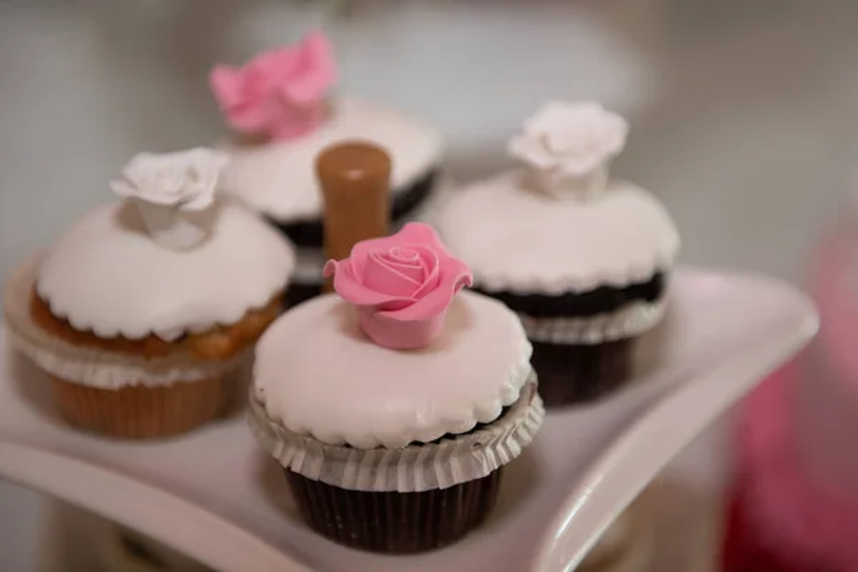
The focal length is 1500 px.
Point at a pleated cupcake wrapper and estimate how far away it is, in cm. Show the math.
Position in the image: (409, 458)
Edges: (275, 458), (532, 438)
Size in the image = √((532 - 275)² + (458 - 438)²) = 258 px
True size ≈ 6.1 cm
Depth = focal length × true size / size in the image = 1500 × 6.1 / 258 = 35.5 cm
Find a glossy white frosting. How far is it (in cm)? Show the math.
Position in the image: (388, 381)
Edges: (256, 381), (528, 366)
Size in the image = √((528 - 256)² + (381 - 366)²) = 272 px
True size ≈ 6.4 cm
Depth = focal length × true size / size in the image = 1500 × 6.4 / 272 = 35.3 cm
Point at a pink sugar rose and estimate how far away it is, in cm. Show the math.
Position in the image: (401, 285)
Edges: (336, 291), (471, 279)
Size in the image = √((471 - 336)² + (291 - 279)²) = 136 px
True size ≈ 3.2 cm
Depth = focal length × true size / size in the image = 1500 × 3.2 / 136 = 35.3 cm
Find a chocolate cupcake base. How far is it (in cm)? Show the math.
Position in the image: (396, 514)
Edges: (302, 514), (488, 514)
Size in the image = 488 - 302 = 186 px
True size ≈ 4.6 cm
Depth = focal length × true size / size in the image = 1500 × 4.6 / 186 = 37.1 cm
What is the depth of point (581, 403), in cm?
43.1
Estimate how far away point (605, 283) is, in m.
0.41
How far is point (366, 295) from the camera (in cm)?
35.3
